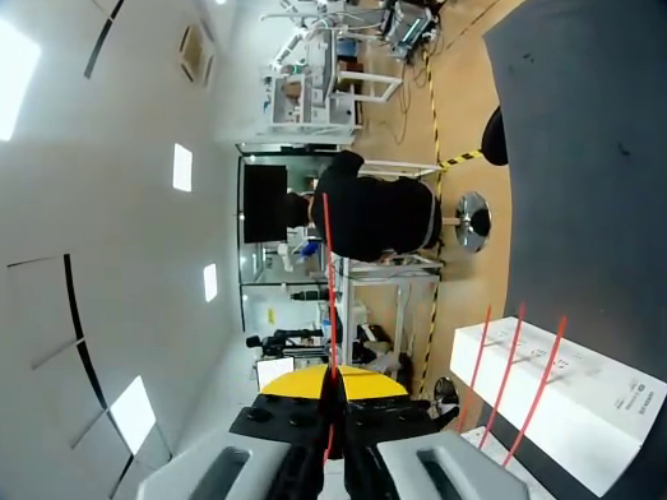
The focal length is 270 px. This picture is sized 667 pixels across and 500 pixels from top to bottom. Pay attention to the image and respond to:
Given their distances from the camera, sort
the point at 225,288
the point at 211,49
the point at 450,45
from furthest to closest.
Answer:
the point at 225,288, the point at 211,49, the point at 450,45

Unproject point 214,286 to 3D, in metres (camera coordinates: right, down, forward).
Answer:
(-2.175, 0.665, 4.575)

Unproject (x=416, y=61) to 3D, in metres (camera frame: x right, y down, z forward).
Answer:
(0.766, -1.743, 1.962)

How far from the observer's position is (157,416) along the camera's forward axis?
2.019 m

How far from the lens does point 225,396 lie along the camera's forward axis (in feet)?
11.264

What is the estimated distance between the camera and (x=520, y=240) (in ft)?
1.032

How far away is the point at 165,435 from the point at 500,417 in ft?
10.855

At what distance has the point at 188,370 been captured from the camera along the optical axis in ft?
10.204

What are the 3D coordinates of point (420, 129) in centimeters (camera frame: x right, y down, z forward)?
(76.1, -105.9, 211.1)

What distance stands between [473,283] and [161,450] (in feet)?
11.142

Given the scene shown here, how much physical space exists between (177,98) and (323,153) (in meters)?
3.500

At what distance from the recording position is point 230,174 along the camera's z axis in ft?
17.389

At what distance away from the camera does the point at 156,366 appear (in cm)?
226.1

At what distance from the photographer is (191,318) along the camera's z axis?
3.467 meters

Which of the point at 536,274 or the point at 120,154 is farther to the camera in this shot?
the point at 120,154

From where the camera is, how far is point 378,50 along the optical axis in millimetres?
2889

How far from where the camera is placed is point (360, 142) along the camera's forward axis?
4135 millimetres

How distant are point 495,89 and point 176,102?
3359mm

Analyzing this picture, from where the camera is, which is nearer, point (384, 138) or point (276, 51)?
point (384, 138)

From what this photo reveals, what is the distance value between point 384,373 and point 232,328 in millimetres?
4688

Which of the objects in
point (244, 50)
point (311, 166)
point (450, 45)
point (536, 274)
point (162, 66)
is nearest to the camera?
point (536, 274)

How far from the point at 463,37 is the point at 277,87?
11.489ft

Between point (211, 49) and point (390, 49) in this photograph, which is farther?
point (211, 49)
